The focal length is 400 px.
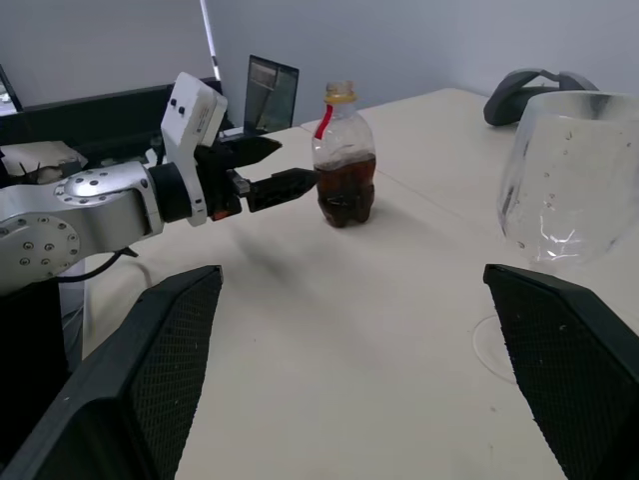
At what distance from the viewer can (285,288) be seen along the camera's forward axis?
354 mm

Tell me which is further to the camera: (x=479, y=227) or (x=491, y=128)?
(x=491, y=128)

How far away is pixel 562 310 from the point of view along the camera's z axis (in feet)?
0.237

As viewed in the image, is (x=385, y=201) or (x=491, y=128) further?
(x=491, y=128)

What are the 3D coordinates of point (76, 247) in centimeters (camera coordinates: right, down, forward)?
(-16.8, 0.6, 27.5)

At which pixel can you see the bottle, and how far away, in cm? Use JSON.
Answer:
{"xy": [342, 161], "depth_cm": 39.2}

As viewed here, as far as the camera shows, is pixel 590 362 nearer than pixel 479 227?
Yes

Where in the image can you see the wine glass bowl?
[574, 179]

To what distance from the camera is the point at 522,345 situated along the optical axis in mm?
86

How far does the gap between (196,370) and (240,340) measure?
0.769ft

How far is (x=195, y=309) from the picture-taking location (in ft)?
0.268

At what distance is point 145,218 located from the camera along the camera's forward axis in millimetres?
301

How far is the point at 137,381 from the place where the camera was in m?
0.058

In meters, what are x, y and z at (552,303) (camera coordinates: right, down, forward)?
(0.046, 0.012, 0.075)

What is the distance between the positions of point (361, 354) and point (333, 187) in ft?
0.605

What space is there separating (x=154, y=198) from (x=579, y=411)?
29.0cm

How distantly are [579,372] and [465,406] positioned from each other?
199 mm

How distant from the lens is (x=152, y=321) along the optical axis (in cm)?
6.7

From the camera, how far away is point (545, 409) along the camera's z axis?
7.8 cm
